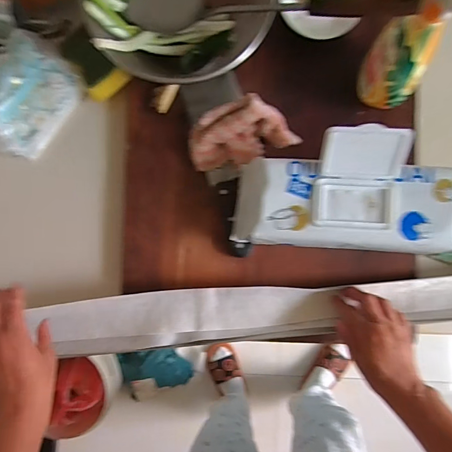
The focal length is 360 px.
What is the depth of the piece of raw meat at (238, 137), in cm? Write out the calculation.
Edge pixels: (188, 151), (284, 116)
Physical size ≈ 14.3 cm
Apparent size = √((284 - 188)² + (151 - 116)²) = 102 px
Distance from the camera = focal length · physical size / apparent size = 360 · 14.3 / 102 = 50.5 cm
